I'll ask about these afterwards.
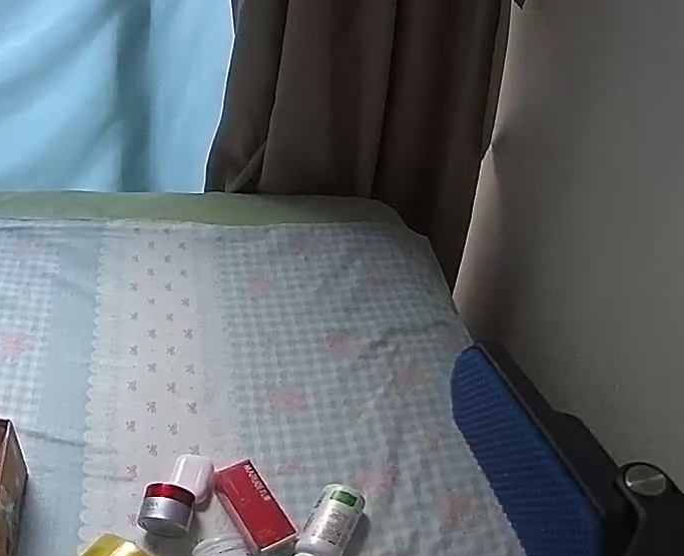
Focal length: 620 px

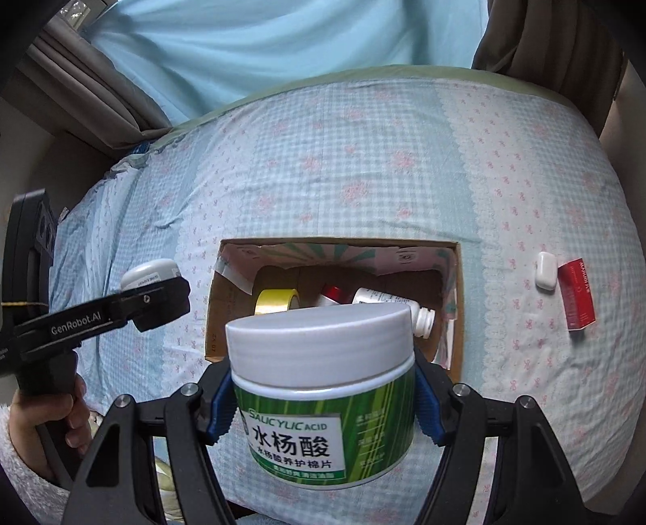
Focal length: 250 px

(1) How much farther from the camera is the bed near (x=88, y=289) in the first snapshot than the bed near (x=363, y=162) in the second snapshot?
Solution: 16.6 inches
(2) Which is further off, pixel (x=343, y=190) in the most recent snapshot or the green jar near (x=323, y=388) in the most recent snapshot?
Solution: pixel (x=343, y=190) in the most recent snapshot
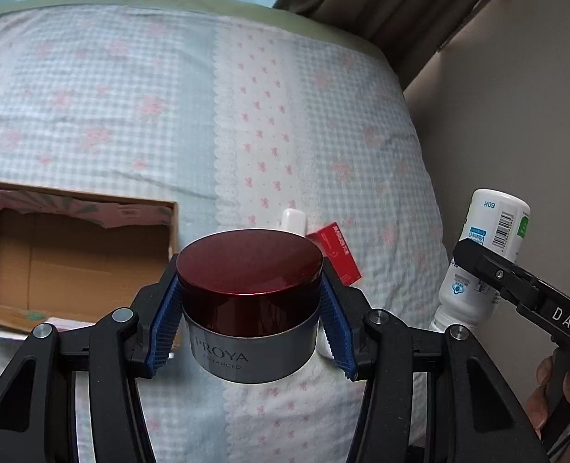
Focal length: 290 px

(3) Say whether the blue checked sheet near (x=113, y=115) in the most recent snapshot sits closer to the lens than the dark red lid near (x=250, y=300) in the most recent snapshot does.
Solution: no
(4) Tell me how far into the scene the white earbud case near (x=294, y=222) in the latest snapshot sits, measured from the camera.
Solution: 17.6 inches
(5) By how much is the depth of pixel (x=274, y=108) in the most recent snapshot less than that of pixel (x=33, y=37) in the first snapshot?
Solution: 19.7 inches
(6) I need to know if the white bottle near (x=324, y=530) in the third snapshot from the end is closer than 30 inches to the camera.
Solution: yes
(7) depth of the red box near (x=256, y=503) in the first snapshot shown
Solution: 23.6 inches
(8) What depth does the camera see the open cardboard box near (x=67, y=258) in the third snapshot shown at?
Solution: 12.3 inches
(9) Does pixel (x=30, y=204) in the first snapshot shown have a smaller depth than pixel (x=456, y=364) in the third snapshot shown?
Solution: no
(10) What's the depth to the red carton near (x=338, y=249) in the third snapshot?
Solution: 17.4 inches
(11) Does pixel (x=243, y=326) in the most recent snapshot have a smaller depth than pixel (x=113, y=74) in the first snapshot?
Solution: yes
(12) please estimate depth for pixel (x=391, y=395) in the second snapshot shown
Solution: 2.4 inches
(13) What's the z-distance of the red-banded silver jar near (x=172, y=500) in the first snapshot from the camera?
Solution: 22.9 inches
